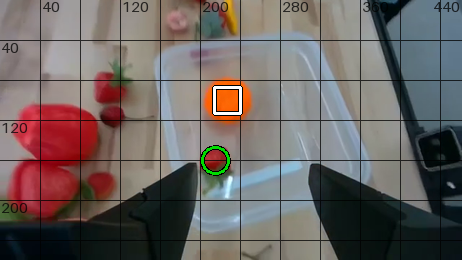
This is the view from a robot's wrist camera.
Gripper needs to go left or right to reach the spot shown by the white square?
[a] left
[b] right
a
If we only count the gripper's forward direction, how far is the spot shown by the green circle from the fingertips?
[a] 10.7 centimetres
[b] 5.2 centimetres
a
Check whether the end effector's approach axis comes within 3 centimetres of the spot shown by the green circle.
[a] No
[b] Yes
a
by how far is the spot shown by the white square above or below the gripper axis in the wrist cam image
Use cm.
0.4 centimetres up
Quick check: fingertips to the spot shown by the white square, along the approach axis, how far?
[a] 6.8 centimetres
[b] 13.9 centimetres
b
